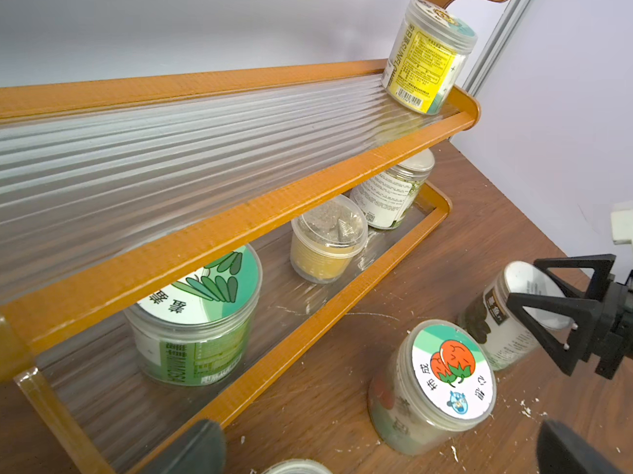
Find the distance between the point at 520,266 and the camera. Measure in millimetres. 330
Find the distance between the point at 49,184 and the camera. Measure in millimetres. 184
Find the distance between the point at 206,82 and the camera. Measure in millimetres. 267
